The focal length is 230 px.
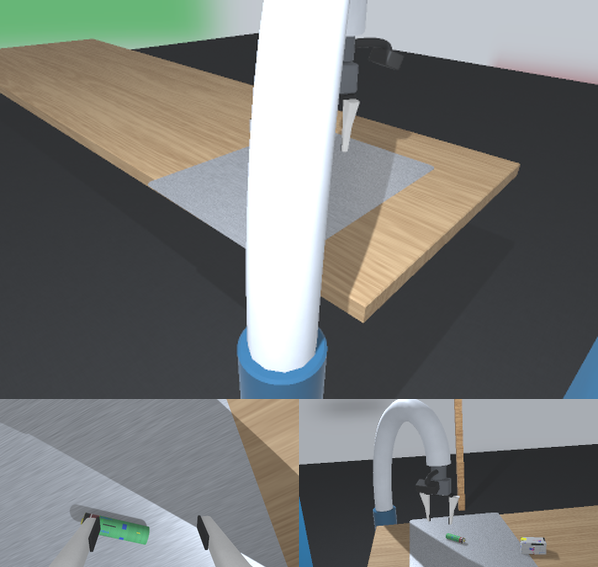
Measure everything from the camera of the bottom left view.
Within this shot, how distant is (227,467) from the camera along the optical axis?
219 millimetres

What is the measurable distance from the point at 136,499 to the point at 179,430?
3.07 inches

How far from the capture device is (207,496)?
229 mm

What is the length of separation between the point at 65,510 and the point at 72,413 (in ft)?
0.31

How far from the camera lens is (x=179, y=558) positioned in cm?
25.6

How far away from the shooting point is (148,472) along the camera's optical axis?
8.54 inches

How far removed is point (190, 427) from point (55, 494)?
0.14 m

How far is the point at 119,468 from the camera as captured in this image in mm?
214

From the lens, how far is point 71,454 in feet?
0.68

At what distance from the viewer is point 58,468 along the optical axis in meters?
0.21

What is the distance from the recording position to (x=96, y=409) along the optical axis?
0.19 meters

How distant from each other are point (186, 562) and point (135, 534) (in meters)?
0.08

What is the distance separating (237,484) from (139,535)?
110 millimetres

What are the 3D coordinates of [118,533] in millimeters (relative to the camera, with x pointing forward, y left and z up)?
(219, 30, -49)

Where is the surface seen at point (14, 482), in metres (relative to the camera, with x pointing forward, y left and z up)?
(0.214, 0.126, 0.001)

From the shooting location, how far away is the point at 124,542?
0.802ft

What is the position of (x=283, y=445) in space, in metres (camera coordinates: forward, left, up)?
(0.214, -0.127, 0.036)

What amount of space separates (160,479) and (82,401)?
9.8 centimetres
